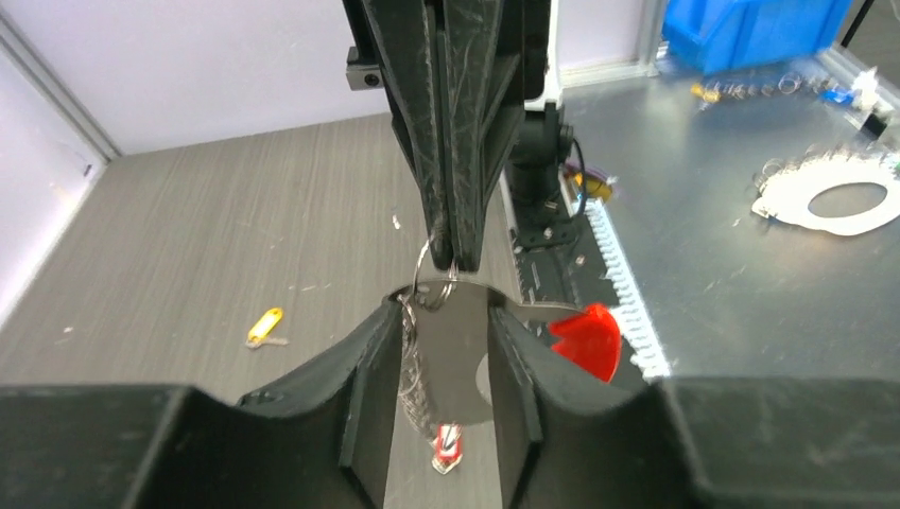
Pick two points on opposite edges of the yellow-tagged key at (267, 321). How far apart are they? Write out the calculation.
Actual size ~ 5.1 cm
Endpoints: (250, 342), (279, 309)
Size in pixels = sqrt((279 - 250)**2 + (342 - 309)**2) = 44 px
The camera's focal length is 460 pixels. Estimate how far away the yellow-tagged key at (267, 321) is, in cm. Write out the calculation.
Depth = focal length * actual size / size in pixels = 460 * 5.1 / 44 = 53.3 cm
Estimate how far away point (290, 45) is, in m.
0.752
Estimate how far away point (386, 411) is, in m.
0.119
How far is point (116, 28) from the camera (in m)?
0.717
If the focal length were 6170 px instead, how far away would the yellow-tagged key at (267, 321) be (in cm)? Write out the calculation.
Depth = focal length * actual size / size in pixels = 6170 * 5.1 / 44 = 715.2 cm
